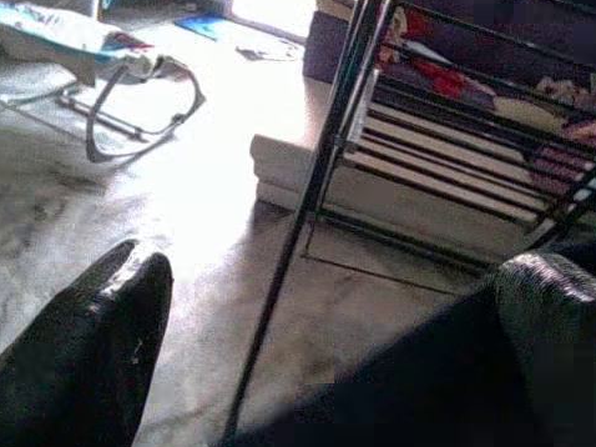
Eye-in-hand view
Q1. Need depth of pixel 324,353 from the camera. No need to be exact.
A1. 1.06 m from the camera.

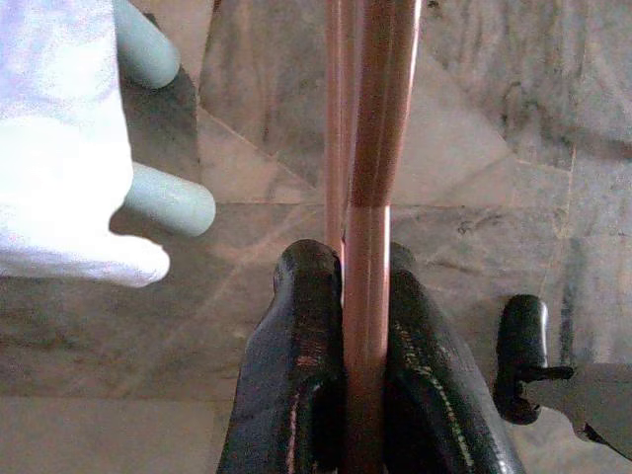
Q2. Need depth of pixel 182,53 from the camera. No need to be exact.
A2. 0.64 m from the camera.

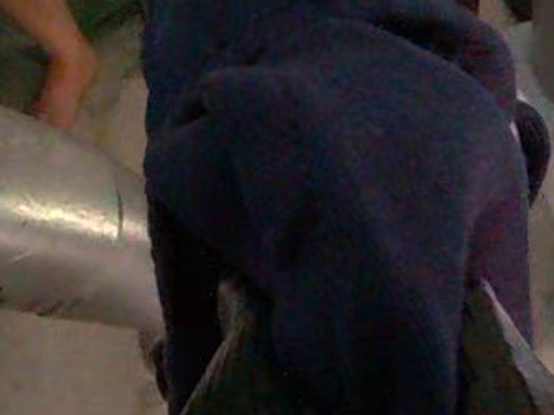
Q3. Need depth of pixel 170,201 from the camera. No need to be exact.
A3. 0.08 m from the camera.

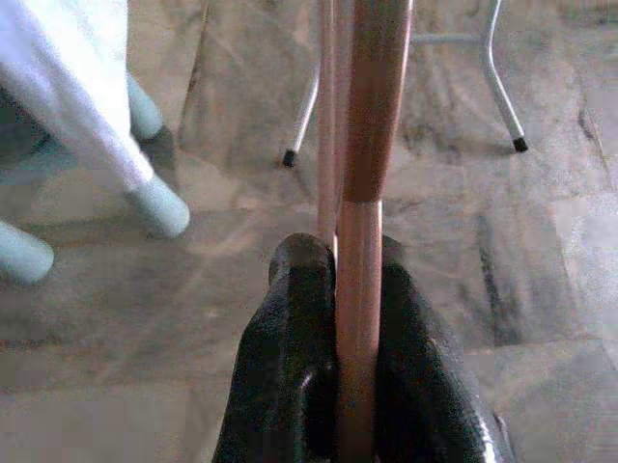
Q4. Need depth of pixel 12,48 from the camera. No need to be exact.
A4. 0.29 m from the camera.

